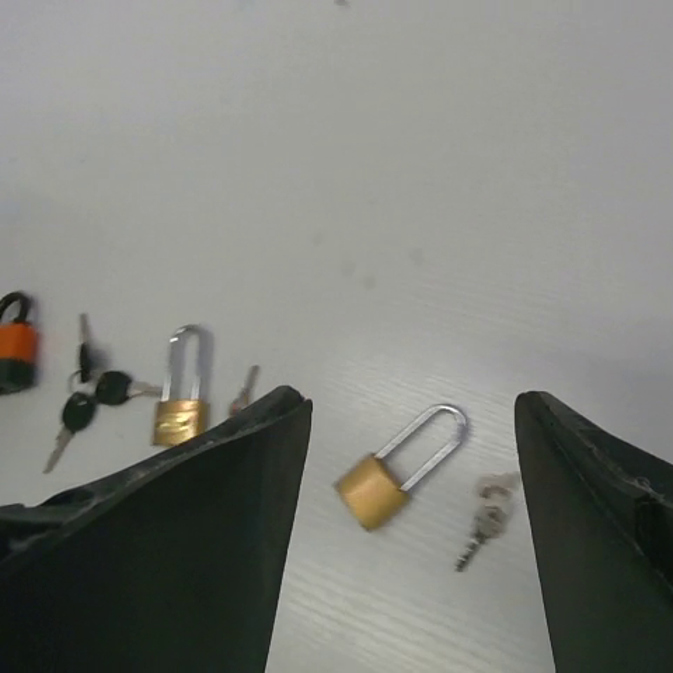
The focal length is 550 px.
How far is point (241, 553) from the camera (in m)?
0.097
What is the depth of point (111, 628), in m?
0.060
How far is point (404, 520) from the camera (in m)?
0.274
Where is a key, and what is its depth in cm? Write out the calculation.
Position in the image: (79, 412)
Edge pixels: (48, 473), (87, 395)
Apparent size = √((87 − 48)² + (473 − 395)²) = 87 px
Actual size ≈ 5.3 cm
Distance = focal length × actual size ÷ apparent size = 550 × 5.3 ÷ 87 = 33.5 cm
